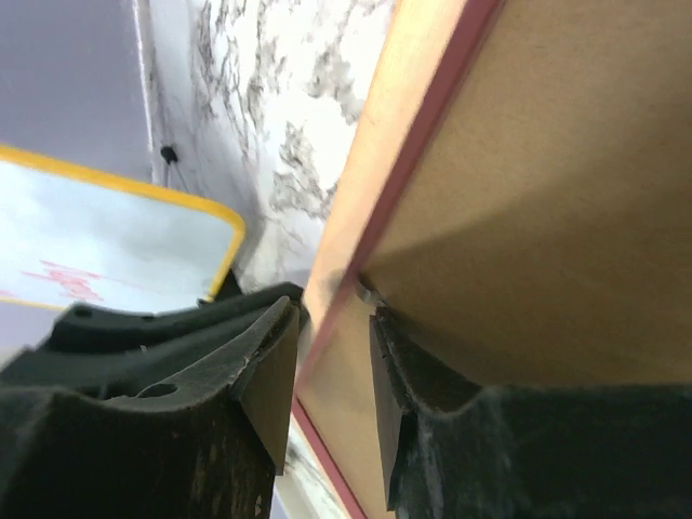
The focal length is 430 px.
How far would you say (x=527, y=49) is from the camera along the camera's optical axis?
0.080 meters

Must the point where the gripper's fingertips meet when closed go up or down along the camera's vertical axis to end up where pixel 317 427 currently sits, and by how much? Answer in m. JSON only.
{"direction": "down", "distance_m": 0.093}

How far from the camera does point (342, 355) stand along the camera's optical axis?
7.91 inches

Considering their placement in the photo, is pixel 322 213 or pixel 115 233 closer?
pixel 322 213

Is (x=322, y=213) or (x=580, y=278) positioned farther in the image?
(x=322, y=213)

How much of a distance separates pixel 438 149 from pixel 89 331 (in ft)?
0.619

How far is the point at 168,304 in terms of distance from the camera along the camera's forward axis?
388mm

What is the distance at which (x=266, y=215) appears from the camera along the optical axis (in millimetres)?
239

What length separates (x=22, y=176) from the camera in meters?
0.203

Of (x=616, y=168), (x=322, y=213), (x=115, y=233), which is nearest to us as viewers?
(x=616, y=168)

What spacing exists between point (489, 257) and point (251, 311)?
0.437 ft

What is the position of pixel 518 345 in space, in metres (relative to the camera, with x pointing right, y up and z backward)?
(0.042, -0.021, -0.106)

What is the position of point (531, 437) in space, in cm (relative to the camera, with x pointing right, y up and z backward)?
(1.4, -1.4, -3.3)

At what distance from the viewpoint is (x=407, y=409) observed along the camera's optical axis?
7.4 cm

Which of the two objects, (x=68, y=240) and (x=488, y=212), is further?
(x=68, y=240)

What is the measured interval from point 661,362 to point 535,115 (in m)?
0.054

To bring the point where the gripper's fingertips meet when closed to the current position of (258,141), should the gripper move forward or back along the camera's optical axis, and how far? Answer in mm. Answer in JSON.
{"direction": "forward", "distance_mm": 59}

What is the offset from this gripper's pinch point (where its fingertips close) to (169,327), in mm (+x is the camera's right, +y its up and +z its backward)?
(-83, -12, -58)

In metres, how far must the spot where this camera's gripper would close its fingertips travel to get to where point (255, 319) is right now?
0.065

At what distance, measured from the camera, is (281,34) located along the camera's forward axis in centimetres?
15.4

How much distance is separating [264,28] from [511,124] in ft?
0.385

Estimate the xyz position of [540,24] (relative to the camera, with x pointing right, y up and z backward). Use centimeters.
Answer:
(3.5, 4.4, -7.7)

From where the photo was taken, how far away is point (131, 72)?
0.387 m

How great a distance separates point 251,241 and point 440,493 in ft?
0.791

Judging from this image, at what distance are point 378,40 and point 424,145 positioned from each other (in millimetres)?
33

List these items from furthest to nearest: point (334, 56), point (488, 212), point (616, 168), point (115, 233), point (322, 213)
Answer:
point (115, 233) → point (322, 213) → point (334, 56) → point (488, 212) → point (616, 168)

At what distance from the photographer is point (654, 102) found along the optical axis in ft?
0.218
